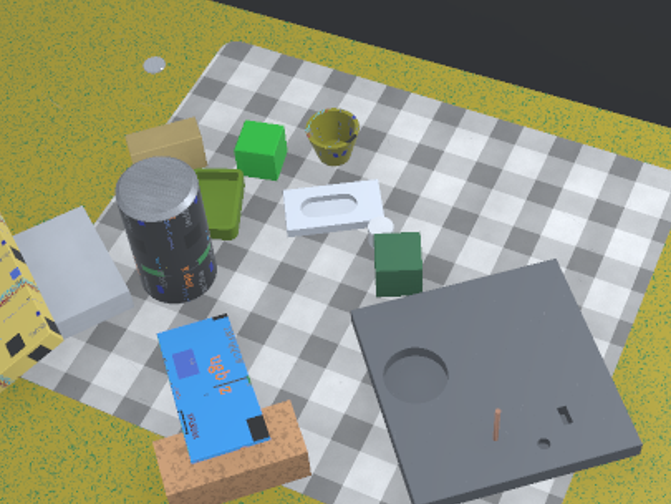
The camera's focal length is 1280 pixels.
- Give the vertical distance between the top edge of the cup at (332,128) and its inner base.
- Approximately 3 cm
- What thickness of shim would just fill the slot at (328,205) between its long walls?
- Approximately 2 cm
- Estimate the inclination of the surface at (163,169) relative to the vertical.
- Approximately 90 deg
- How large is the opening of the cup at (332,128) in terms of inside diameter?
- Approximately 4 cm
